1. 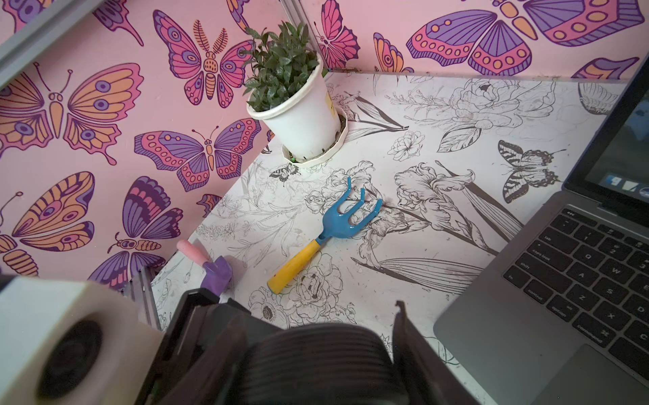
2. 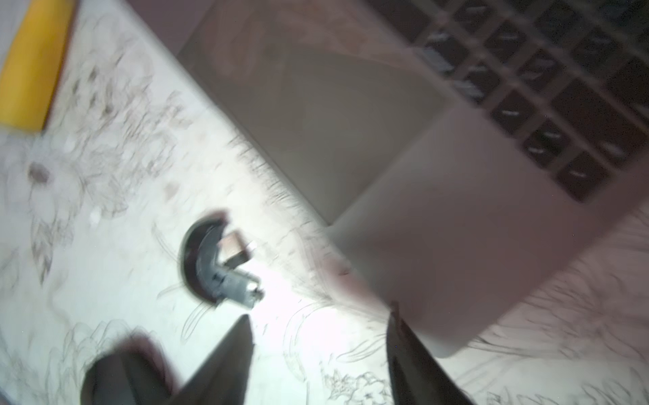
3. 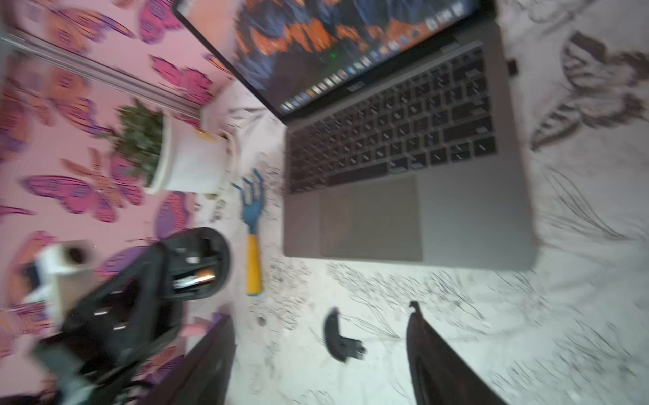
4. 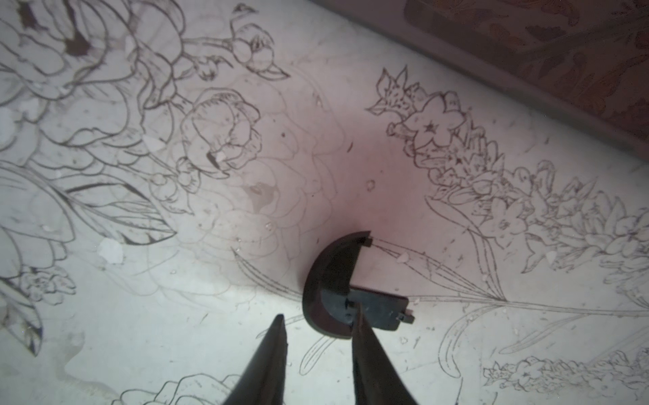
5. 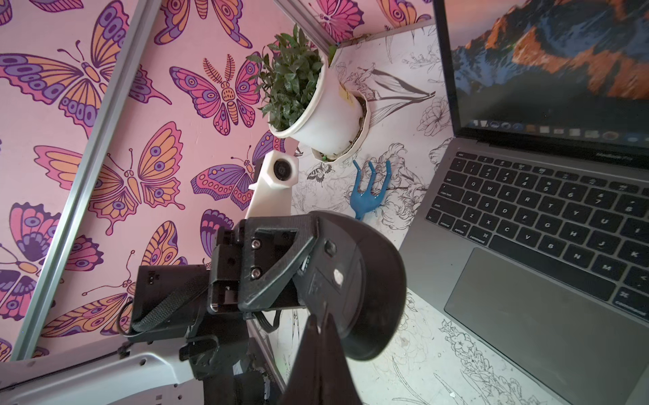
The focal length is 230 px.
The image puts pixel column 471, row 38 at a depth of 225 mm.
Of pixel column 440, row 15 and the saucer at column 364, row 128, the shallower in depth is pixel column 440, row 15.
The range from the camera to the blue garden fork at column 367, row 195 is 418 mm.
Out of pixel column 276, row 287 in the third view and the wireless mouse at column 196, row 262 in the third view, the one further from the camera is pixel column 276, row 287 in the third view.
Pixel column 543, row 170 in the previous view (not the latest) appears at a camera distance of 94 mm.
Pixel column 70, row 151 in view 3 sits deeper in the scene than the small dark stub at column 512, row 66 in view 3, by 331 mm.
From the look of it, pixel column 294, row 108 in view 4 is 85 mm from the camera.
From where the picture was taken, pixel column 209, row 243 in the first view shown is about 525 mm away.
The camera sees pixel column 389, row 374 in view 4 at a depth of 64 mm.
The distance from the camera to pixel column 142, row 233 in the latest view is 555 mm.
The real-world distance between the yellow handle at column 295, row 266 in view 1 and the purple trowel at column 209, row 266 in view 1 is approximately 213 mm.
